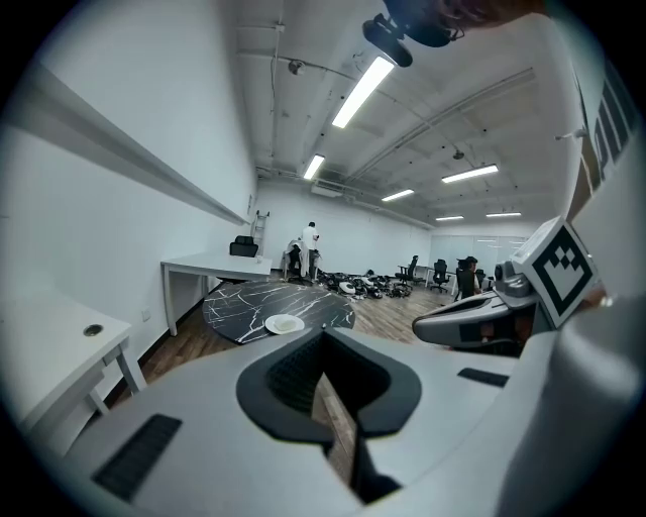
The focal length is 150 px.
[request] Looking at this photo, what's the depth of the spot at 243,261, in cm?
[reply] Around 168.3 cm
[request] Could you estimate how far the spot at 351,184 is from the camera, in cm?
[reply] Around 489.6 cm
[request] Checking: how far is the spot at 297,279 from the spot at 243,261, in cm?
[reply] Around 231.2 cm
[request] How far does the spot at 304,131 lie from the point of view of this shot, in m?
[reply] Around 2.714 m
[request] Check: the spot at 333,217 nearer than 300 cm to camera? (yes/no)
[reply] No
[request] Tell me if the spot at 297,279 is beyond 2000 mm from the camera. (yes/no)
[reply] Yes
